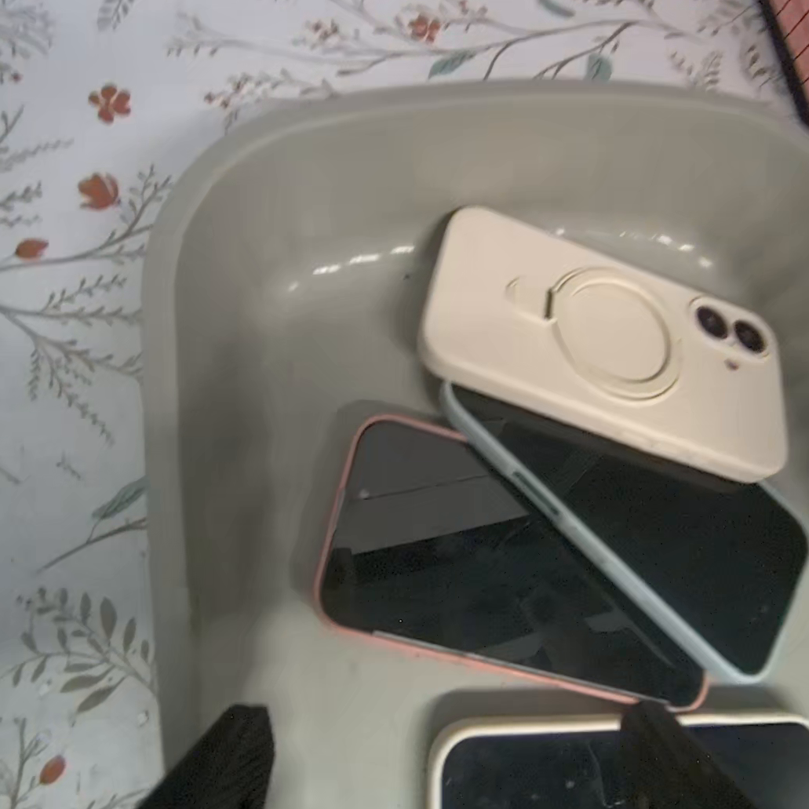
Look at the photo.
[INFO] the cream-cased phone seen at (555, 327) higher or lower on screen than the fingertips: higher
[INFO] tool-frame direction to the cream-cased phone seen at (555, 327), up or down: up
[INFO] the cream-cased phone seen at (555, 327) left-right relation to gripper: right
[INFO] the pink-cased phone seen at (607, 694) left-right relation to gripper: right
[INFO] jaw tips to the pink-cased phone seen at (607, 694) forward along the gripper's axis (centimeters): 7
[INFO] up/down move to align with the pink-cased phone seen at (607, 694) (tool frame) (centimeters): 7 down
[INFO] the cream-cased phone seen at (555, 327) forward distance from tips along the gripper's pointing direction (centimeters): 13
